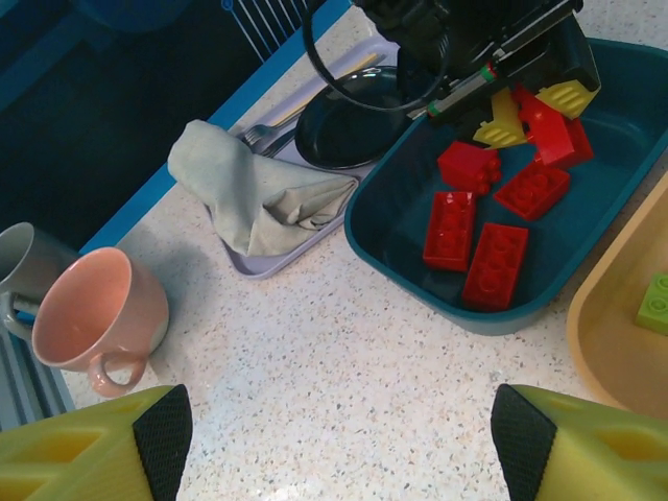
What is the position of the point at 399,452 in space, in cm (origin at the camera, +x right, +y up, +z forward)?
(4.4, -13.7, 28.2)

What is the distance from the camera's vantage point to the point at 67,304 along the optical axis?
0.405 m

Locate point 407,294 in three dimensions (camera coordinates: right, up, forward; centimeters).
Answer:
(5.9, -3.3, 33.8)

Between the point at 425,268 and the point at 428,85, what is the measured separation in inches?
5.89

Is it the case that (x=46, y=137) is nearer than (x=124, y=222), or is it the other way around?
(x=46, y=137)

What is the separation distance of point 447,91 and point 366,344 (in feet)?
0.651

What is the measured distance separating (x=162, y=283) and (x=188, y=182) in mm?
118

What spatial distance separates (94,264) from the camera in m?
0.408

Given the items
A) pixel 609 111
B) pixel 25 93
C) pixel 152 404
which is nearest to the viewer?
pixel 152 404

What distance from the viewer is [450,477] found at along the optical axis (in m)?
0.263

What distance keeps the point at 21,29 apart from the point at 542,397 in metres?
0.586

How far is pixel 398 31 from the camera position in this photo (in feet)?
0.652

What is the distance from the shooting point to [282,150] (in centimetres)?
48.7

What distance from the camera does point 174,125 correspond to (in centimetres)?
59.0

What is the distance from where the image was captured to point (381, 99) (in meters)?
0.447

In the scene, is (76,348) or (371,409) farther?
(76,348)

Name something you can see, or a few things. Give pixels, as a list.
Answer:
- green brick (655, 303)

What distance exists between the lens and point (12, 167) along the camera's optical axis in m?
0.484
